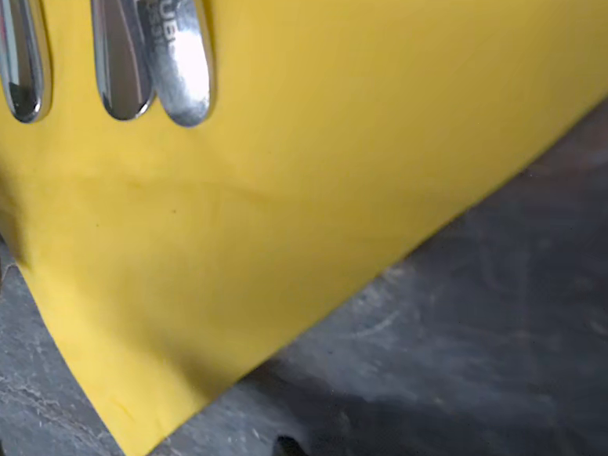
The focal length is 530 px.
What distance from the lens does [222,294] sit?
4.10 inches

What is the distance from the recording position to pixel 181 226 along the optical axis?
0.103 m

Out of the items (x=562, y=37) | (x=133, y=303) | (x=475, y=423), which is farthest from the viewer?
(x=133, y=303)

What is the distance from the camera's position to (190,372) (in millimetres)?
115

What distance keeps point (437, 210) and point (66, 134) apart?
7.9cm

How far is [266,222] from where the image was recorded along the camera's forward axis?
0.310 feet

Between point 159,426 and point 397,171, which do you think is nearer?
point 397,171

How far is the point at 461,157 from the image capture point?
0.261ft

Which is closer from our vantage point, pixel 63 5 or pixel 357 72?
pixel 357 72

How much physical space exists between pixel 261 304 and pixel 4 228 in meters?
0.084

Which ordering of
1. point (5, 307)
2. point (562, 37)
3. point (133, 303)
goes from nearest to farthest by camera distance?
point (562, 37), point (133, 303), point (5, 307)

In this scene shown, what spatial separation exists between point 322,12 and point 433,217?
32 millimetres

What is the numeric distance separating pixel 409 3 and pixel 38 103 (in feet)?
0.271

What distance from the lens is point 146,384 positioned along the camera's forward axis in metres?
0.123

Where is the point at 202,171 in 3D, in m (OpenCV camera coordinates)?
(-0.019, -0.010, 0.097)

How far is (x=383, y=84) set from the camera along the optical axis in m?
0.080

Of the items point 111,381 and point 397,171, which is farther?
point 111,381

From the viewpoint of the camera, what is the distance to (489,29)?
0.073m

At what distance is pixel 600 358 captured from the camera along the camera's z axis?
81 millimetres

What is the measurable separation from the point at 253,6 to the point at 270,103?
1.5 centimetres

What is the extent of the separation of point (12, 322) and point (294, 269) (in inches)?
4.23

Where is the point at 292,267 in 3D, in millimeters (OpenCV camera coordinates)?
(-3, 6, 96)

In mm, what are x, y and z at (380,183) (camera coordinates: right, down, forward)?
(10, -6, 85)
